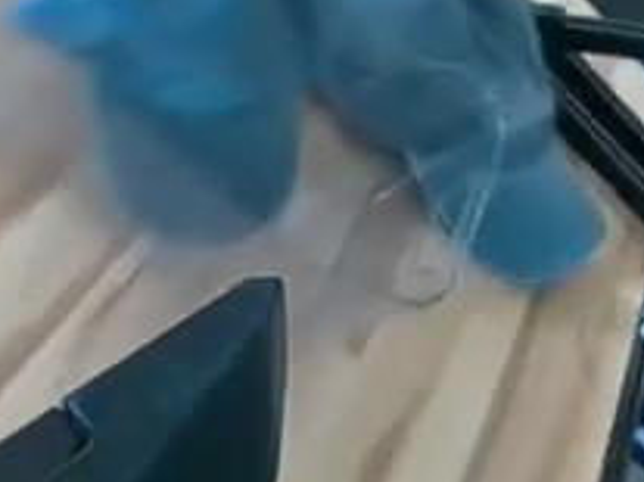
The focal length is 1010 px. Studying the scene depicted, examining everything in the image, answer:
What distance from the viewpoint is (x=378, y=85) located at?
1.971ft

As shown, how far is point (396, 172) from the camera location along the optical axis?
63.5cm

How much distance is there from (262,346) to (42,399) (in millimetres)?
367

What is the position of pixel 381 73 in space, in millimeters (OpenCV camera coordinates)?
(36, -101, 597)

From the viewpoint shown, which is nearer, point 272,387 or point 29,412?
point 272,387

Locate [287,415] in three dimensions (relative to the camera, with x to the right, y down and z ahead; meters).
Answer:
(-0.016, 0.086, 0.514)

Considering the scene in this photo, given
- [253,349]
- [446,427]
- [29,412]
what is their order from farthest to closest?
[446,427] > [29,412] > [253,349]

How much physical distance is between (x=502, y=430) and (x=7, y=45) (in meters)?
0.348

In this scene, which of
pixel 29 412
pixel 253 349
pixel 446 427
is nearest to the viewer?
pixel 253 349

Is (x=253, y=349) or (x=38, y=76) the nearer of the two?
(x=253, y=349)

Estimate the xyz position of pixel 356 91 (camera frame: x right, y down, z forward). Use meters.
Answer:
(0.022, -0.090, 0.604)

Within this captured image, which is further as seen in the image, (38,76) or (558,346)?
(558,346)

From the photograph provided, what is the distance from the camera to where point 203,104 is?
0.416 m

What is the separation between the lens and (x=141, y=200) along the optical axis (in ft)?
1.607

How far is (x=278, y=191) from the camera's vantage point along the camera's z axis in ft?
1.725

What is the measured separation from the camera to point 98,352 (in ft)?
1.528

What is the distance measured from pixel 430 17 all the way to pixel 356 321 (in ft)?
0.623

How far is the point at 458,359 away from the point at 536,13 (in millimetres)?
274

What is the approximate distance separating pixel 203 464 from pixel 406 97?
53.6 cm

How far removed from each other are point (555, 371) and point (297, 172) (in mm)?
234

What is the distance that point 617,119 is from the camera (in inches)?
31.46

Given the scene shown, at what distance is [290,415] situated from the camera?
20.30 inches

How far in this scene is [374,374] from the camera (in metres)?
0.559
